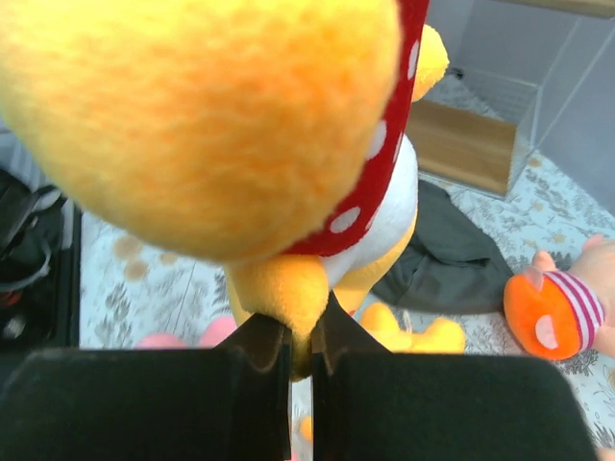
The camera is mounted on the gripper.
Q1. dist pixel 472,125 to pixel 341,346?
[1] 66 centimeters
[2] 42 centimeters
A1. [1] 66 centimeters

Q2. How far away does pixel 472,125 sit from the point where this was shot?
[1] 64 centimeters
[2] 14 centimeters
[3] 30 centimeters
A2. [1] 64 centimeters

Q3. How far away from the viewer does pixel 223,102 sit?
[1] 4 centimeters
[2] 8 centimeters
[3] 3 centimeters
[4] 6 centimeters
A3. [4] 6 centimeters

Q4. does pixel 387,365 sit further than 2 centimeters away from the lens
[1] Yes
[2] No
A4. [1] Yes

